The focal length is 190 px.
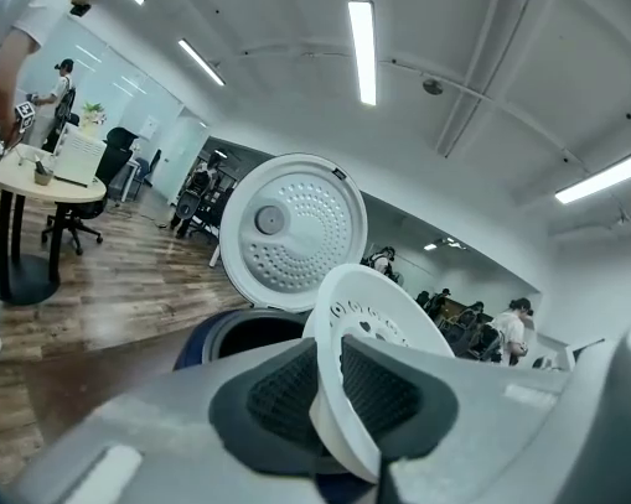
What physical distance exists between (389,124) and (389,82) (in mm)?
838

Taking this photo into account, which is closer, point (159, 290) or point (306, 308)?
point (306, 308)

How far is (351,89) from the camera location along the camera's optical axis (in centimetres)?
245.1

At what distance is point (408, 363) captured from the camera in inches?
2.78

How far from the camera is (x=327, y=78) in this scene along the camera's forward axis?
2.45 m

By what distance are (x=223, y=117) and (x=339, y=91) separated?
314.0 cm

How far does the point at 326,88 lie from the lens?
2.69m

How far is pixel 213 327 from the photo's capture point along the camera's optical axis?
199 millimetres

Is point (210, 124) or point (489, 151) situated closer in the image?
point (489, 151)

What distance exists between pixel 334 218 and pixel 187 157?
5427mm

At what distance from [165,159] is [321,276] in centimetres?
582.0

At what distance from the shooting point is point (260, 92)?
11.639ft

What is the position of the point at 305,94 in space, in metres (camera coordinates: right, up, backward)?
(-0.237, 3.177, -3.080)

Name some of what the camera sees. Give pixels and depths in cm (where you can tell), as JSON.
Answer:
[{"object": "tray", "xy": [360, 328]}, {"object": "cooker", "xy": [232, 337], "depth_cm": 21.6}]

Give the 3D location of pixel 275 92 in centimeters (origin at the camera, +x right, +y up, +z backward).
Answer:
(-93.5, 357.4, -336.3)

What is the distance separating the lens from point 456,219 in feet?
7.91

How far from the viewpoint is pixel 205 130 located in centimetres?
391.5

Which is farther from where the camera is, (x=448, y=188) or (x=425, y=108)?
(x=448, y=188)
